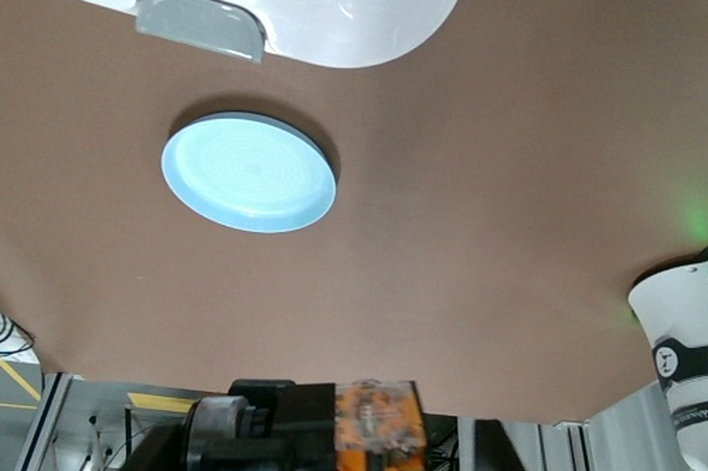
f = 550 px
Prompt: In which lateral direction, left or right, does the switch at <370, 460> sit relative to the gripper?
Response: To center on the switch at <370, 460>, the arm must translate right.

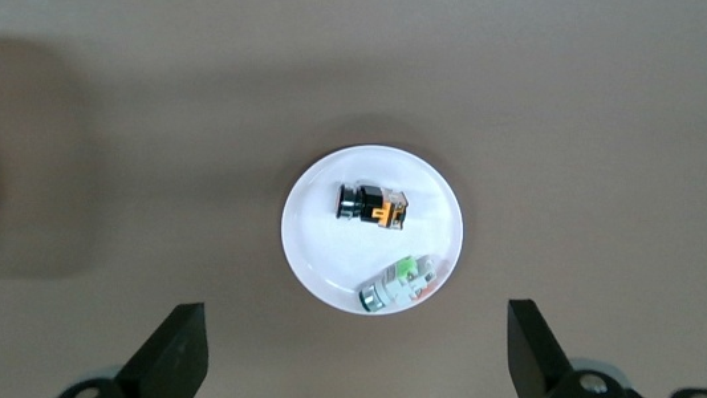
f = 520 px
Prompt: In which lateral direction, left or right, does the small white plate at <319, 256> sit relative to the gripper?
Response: To center on the small white plate at <319, 256>, the arm must translate left.

